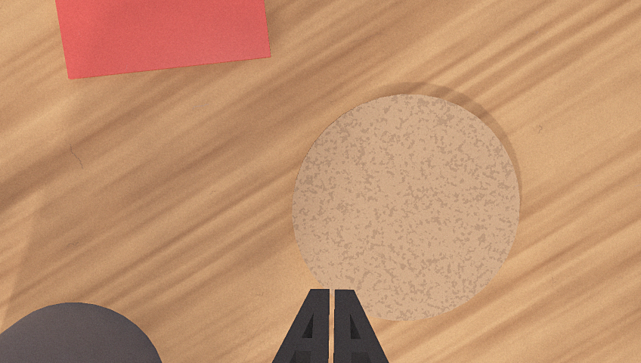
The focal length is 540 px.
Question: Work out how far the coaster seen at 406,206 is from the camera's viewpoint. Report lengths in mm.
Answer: 214

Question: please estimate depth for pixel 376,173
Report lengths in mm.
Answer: 212

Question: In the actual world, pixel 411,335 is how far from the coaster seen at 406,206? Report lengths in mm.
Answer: 56

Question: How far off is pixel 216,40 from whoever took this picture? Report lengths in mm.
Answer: 204

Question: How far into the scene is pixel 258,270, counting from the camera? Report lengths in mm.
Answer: 219

